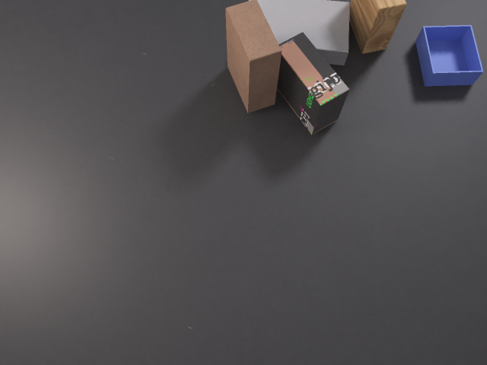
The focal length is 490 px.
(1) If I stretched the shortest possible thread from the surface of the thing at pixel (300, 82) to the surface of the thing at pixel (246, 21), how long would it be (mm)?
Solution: 9 millimetres.
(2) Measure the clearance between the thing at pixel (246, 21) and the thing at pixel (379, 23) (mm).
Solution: 135 millimetres.
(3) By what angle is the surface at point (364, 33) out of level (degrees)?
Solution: 90°.
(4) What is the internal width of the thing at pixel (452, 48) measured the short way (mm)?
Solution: 58 millimetres.
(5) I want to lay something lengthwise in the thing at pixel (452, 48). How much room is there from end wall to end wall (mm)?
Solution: 66 millimetres.
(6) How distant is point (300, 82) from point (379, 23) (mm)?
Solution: 132 millimetres.
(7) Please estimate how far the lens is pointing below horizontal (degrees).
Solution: 69°.
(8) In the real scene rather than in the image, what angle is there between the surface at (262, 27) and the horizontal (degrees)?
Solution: 0°.
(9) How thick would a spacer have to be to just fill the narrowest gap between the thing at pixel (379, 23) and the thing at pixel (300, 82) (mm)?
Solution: 84 millimetres.
